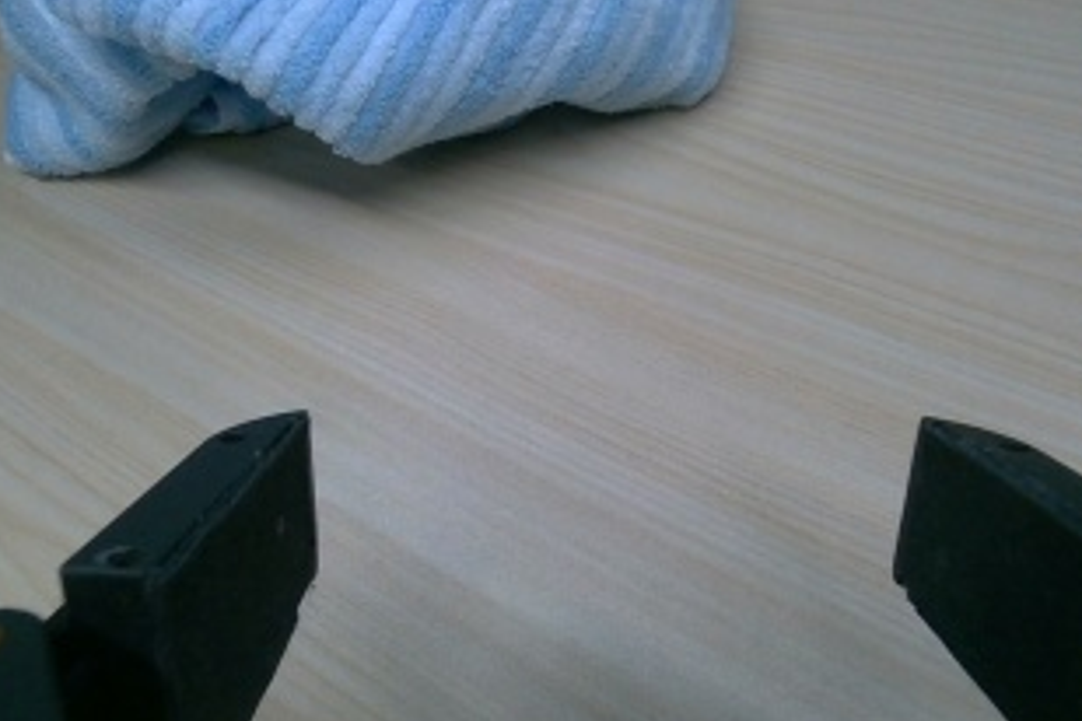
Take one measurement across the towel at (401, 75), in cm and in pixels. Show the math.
Actual size ≈ 20.3 cm
Edges: (12, 75), (719, 75)
Size in pixels = 719 − 12 = 707 px
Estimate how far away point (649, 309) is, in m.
0.18
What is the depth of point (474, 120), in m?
0.20
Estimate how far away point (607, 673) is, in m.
0.13
